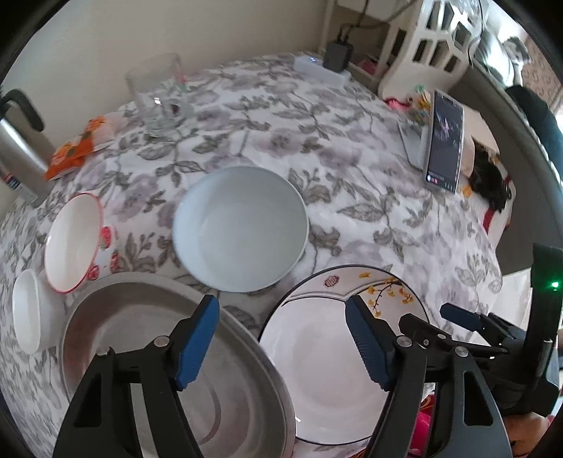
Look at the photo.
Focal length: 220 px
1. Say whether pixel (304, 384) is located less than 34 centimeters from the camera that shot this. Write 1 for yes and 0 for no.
1
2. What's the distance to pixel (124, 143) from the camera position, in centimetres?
25.7 centimeters
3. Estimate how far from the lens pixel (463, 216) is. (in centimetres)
26.3 centimeters
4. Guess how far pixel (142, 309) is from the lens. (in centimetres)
15.7 centimeters
